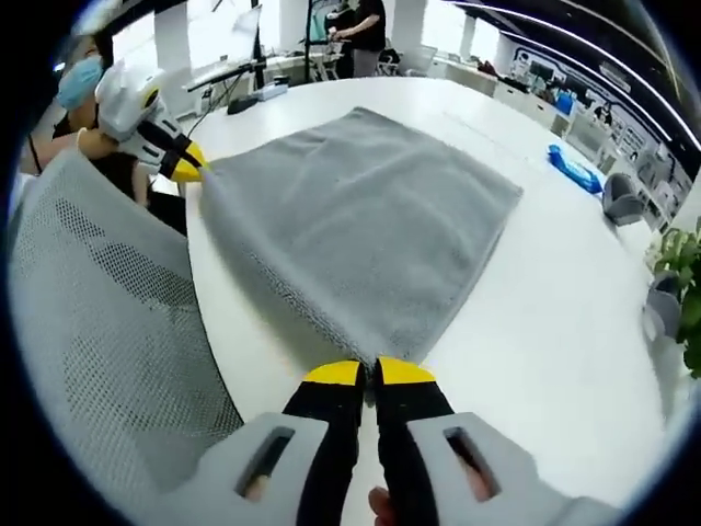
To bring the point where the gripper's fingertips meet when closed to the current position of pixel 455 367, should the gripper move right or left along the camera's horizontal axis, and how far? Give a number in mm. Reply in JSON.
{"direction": "right", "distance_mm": 57}

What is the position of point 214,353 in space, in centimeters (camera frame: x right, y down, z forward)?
(-11.8, 7.8, 14.4)

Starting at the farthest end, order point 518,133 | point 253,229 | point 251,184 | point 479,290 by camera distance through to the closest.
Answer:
point 518,133
point 251,184
point 253,229
point 479,290

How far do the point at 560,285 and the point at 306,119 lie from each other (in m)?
0.50

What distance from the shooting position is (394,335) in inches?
6.29

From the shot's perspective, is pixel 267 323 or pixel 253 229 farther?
pixel 253 229

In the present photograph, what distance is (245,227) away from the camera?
207 millimetres

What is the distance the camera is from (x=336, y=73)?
184.4cm

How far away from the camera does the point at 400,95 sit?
546 mm

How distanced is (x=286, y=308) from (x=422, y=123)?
43.4cm

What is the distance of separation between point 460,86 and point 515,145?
0.71 meters

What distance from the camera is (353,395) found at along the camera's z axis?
76mm

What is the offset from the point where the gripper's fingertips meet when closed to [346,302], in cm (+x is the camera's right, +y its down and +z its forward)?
(-2.3, -1.9, 4.5)

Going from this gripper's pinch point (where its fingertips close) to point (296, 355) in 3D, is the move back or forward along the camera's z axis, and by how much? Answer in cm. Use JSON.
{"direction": "forward", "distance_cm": 2.3}

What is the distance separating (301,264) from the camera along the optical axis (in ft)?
0.63

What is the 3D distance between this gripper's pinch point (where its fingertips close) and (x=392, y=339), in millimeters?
32

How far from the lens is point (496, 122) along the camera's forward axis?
50.9cm

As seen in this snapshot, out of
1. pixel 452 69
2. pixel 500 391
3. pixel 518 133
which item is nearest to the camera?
pixel 500 391

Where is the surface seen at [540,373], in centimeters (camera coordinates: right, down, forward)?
(15.4, 10.2, 13.7)

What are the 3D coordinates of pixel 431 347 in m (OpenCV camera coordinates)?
(0.050, 0.068, 0.156)

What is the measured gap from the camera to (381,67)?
2.02m

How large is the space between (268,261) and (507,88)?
2.98 meters

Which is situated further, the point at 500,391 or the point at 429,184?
the point at 429,184

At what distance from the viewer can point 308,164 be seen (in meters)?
0.28

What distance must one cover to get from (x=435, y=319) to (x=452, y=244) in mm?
80

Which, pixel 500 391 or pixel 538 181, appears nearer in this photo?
pixel 500 391

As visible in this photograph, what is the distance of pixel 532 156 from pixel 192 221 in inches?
25.83
